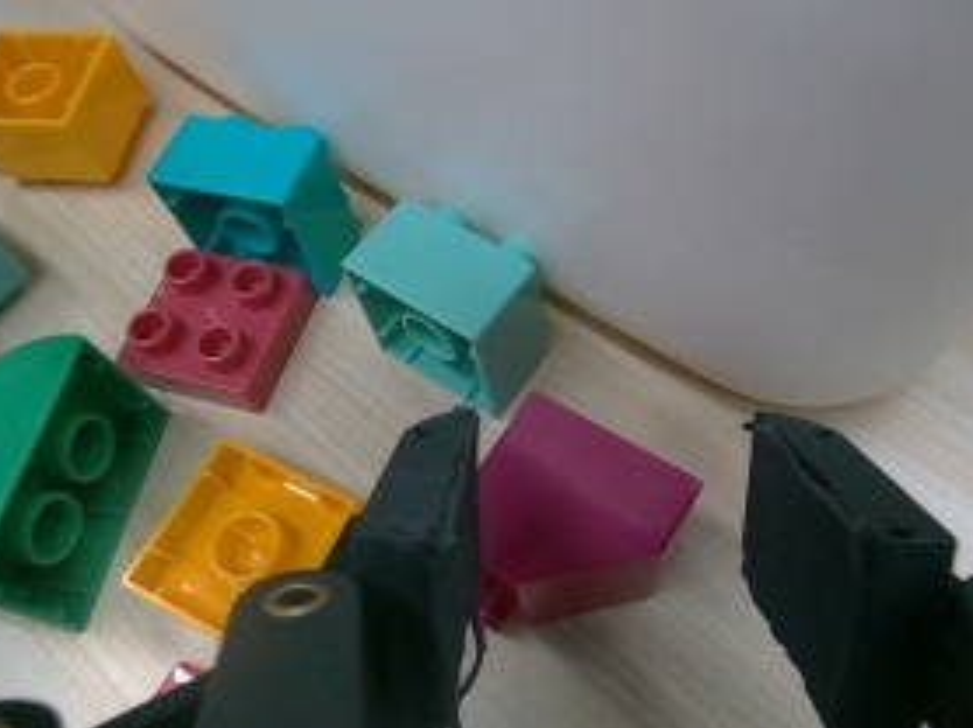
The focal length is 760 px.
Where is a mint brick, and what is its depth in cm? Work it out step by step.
Location: (446, 323)
Endpoints: (363, 238), (541, 356)
Span in the image = √((541 - 363)² + (356 - 238)²) = 214 px
Actual span ≈ 4.1 cm
Depth = focal length · actual span / span in the image = 760 · 4.1 / 214 = 14.6 cm
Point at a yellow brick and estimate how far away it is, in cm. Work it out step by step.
Location: (236, 533)
Endpoints: (186, 619), (292, 470)
Span in the image = √((292 - 186)² + (619 - 470)²) = 183 px
Actual span ≈ 3.1 cm
Depth = focal length · actual span / span in the image = 760 · 3.1 / 183 = 12.9 cm
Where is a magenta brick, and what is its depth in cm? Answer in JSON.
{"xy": [579, 509], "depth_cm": 9.7}
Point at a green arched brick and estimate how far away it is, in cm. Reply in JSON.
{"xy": [19, 481], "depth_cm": 12.4}
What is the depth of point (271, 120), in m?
0.182
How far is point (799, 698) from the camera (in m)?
0.131
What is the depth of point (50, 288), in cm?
18.0
